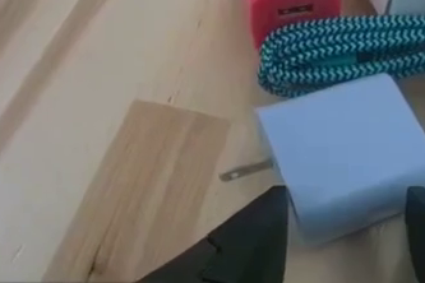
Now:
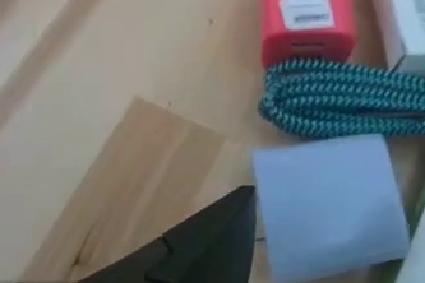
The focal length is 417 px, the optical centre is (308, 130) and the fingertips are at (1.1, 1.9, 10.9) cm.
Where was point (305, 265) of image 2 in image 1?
[337, 210]
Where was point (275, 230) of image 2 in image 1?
[297, 183]
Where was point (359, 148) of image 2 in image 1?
[368, 87]
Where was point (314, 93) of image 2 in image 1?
[311, 48]
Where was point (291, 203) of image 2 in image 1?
[309, 152]
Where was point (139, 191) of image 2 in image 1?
[151, 188]
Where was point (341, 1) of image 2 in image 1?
out of view
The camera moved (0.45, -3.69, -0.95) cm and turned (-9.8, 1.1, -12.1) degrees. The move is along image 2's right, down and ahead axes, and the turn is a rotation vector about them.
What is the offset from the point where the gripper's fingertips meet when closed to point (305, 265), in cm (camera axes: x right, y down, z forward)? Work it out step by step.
Same point in image 1: (337, 210)
Lens distortion: small
With the camera's turn undone = (337, 210) rotated by (9.8, -1.1, 12.1) degrees = (319, 142)
Disparity in y = 142 - 265 = -123 px
Pixels from centre = 142 - 130 = 12 px
Depth = (focal length · move down - pixels from centre · move ahead) / disparity = (417 · (-3.69) - 12 · (-0.95)) / (-123) = (-1538.73 - (-11.4)) / (-123) = -1527.33 / (-123) = 12.4 cm
Right of the camera = (x - centre x) · depth / focal length = (305 - 308) · 12.4 / 417 = -0.1 cm
Down from the camera = (y - centre y) · depth / focal length = (265 - 130) · 12.4 / 417 = 4.0 cm
Offset = (right, down, depth) - fingertips = (-0.1, 4.0, 12.4) - (1.1, 1.9, 10.9) = (-1.2, 2.1, 1.5) cm
Would closing now pinch that exact spot? no
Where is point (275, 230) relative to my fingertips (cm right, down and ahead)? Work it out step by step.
Same point in image 1: (297, 183)
Lens distortion: small
With the camera's turn undone = (297, 183) rotated by (9.8, -1.1, 12.1) degrees = (286, 108)
Disparity in y = 108 - 230 = -122 px
Pixels from centre = 108 - 130 = -22 px
Depth = (focal length · move down - pixels from centre · move ahead) / disparity = (417 · (-3.69) - (-22) · (-0.95)) / (-122) = (-1538.73 - 20.9) / (-122) = -1559.63 / (-122) = 12.8 cm
Right of the camera = (x - centre x) · depth / focal length = (275 - 308) · 12.8 / 417 = -1.0 cm
Down from the camera = (y - centre y) · depth / focal length = (230 - 130) · 12.8 / 417 = 3.1 cm
Offset = (right, down, depth) - fingertips = (-1.0, 3.1, 12.8) - (1.1, 1.9, 10.9) = (-2.1, 1.2, 1.9) cm
Would closing now pinch that exact spot? no
